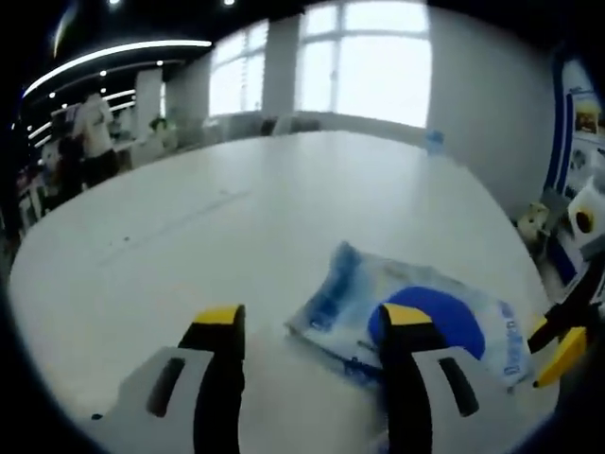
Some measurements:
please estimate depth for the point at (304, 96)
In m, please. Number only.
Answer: 2.311
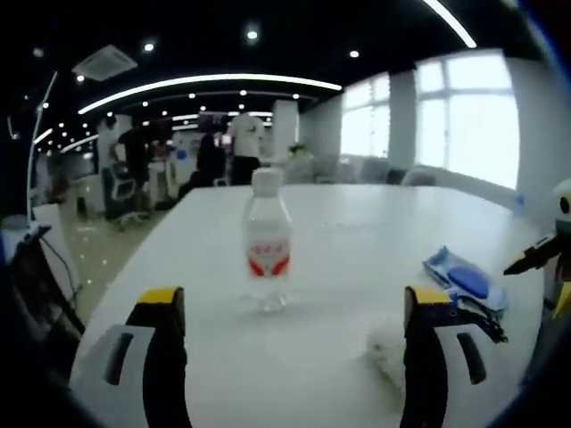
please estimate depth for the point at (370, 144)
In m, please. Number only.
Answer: 3.465
